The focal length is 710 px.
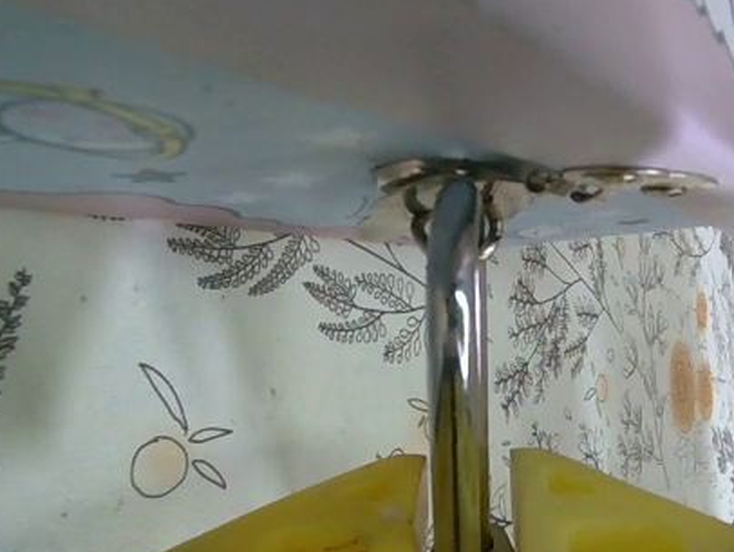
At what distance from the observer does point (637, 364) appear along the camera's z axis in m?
0.250

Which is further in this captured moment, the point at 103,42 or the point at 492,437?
the point at 492,437

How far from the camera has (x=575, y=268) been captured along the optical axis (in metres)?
0.212

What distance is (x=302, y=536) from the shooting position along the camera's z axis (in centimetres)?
7.5

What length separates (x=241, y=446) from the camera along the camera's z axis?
0.359 ft

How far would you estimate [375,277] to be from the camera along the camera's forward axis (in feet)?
0.446

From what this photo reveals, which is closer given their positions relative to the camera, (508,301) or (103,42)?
(103,42)

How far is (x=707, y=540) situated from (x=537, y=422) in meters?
0.122

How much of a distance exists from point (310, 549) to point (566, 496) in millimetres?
28

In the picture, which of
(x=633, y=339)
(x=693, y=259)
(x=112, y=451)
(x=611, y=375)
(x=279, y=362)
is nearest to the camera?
(x=112, y=451)

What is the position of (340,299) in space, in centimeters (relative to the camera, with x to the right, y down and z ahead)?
(-0.4, 0.4, 12.8)

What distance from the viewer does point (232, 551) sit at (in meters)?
0.071

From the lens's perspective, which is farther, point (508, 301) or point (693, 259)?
point (693, 259)

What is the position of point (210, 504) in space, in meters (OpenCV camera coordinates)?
(-0.022, 0.032, 0.105)

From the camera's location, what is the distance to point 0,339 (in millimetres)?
84

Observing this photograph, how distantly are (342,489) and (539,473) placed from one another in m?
0.023

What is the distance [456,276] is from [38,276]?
51mm

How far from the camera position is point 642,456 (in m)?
0.248

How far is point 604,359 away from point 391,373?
0.115 meters

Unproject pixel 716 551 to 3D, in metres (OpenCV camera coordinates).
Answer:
(0.032, 0.025, 0.063)

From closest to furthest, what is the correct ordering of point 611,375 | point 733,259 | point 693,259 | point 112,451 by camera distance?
1. point 112,451
2. point 611,375
3. point 693,259
4. point 733,259

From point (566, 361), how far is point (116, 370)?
0.463 ft

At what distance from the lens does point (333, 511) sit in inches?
3.04
